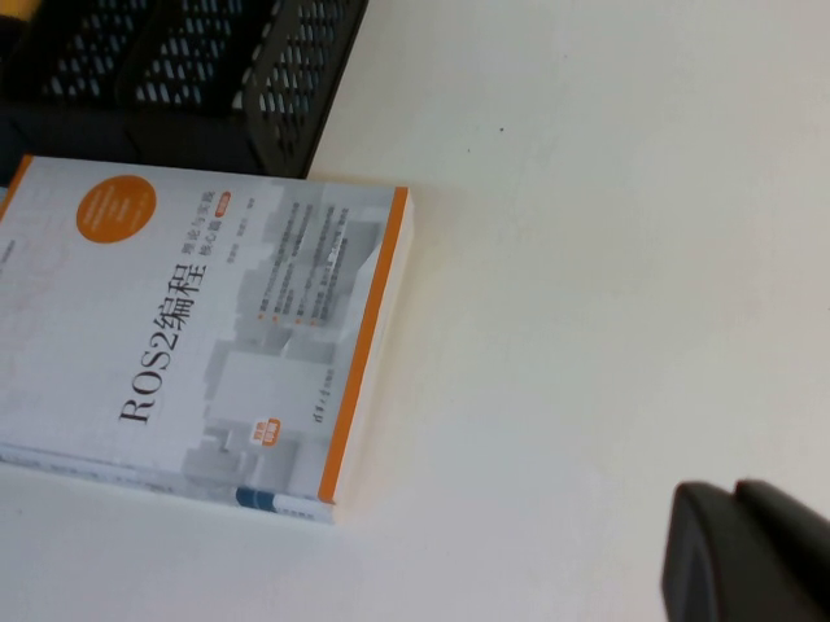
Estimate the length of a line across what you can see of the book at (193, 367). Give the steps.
True span ≈ 19.5 cm
Opposite edges: (182, 494), (210, 173)
Span in pixels = √((210 − 182)² + (494 − 173)²) = 322 px
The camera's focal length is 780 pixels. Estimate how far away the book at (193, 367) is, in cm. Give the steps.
Distance = focal length × true span ÷ span in pixels = 780 × 19.5 ÷ 322 = 47.2 cm
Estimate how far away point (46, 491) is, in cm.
44.4
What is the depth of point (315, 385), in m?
0.41
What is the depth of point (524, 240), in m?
0.49
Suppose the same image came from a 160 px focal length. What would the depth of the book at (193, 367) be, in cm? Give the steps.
Distance = focal length × true span ÷ span in pixels = 160 × 19.5 ÷ 322 = 9.7 cm
